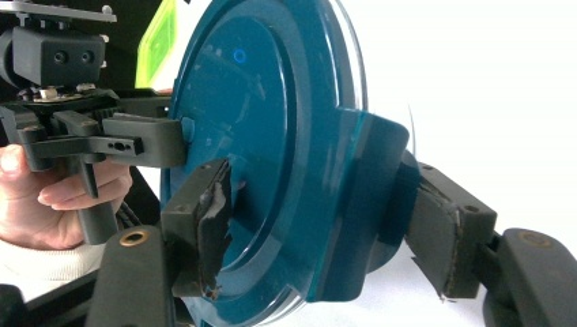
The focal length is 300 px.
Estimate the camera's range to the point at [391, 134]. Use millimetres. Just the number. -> 69
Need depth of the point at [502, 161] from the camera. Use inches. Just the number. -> 4.7
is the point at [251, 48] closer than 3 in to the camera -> Nope
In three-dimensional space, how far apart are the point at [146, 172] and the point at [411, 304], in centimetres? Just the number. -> 38.3
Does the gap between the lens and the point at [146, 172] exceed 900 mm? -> Nope
